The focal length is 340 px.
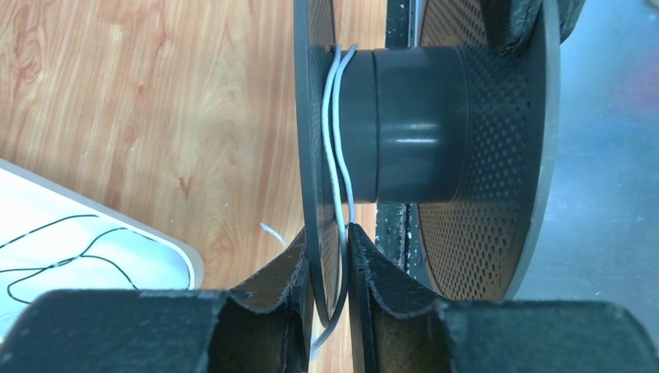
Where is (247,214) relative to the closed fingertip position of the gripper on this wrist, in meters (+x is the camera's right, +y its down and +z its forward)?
(-0.089, 0.008, 0.195)

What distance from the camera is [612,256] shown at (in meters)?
0.43

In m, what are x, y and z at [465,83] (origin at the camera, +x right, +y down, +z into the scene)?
(0.052, -0.042, 0.133)

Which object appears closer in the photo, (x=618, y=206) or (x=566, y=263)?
(x=566, y=263)

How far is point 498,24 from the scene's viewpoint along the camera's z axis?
0.09 m

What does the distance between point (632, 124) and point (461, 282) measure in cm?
52.1

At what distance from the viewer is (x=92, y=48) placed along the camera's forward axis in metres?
0.34

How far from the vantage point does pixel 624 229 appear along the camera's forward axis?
1.452 ft

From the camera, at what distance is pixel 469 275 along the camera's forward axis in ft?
0.44

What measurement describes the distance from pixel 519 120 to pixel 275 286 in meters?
0.08

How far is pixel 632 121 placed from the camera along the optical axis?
1.575 ft

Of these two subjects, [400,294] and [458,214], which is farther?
[458,214]

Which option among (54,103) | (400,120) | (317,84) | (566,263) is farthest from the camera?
(566,263)

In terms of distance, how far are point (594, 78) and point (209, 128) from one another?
532 millimetres

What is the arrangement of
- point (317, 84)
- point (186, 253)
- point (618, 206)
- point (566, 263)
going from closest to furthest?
point (317, 84) → point (186, 253) → point (566, 263) → point (618, 206)

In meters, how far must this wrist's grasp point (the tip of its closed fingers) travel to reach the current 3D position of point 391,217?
0.24

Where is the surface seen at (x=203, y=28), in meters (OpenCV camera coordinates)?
(-0.146, -0.177, 0.366)

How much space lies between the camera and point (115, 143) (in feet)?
1.07

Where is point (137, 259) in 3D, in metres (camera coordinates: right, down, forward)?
(-0.185, 0.066, 0.313)

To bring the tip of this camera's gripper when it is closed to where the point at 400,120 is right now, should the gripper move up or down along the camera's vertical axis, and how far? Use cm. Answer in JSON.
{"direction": "up", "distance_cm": 4.5}

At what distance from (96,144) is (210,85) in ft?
0.41

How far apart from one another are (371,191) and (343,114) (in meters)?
0.04

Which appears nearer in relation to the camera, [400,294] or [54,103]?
[400,294]

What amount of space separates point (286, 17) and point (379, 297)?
393mm

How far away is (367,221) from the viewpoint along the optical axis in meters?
0.37

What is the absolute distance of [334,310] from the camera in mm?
132

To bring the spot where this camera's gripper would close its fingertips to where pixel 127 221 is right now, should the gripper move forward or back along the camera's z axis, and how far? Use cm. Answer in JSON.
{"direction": "forward", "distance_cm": 10.9}
